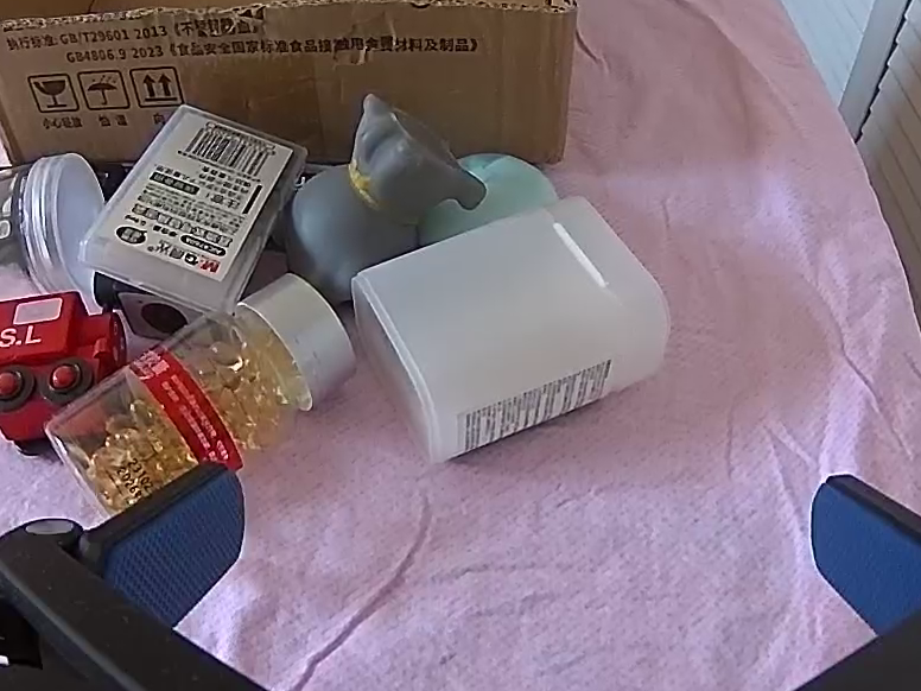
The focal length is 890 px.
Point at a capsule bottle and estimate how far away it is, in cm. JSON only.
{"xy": [194, 394], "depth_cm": 23.2}
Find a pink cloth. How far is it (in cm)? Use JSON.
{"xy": [679, 121], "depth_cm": 40.1}
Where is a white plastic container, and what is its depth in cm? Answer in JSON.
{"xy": [512, 336], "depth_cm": 25.9}
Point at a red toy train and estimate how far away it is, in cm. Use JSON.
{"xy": [45, 353], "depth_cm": 25.3}
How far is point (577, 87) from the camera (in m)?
0.41
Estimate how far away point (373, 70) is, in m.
0.32
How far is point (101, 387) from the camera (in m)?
0.23
